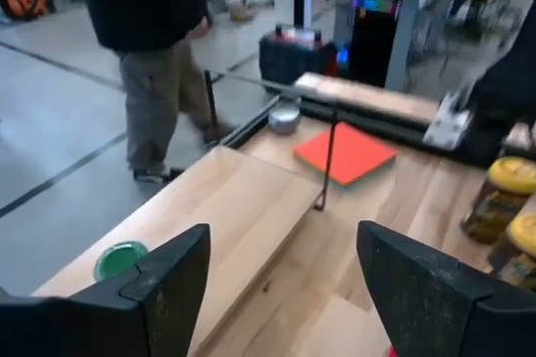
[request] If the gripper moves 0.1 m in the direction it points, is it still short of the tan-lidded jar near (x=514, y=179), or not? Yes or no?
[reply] yes
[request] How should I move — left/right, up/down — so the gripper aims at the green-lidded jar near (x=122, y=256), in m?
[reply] 0.116 m left; 0.092 m down
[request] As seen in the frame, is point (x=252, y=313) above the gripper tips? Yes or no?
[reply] no
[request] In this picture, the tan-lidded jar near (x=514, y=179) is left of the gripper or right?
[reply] right
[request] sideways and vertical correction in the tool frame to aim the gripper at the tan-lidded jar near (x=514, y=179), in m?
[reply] 0.283 m right; 0.064 m down
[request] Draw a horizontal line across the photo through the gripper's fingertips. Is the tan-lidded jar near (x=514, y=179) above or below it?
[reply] above
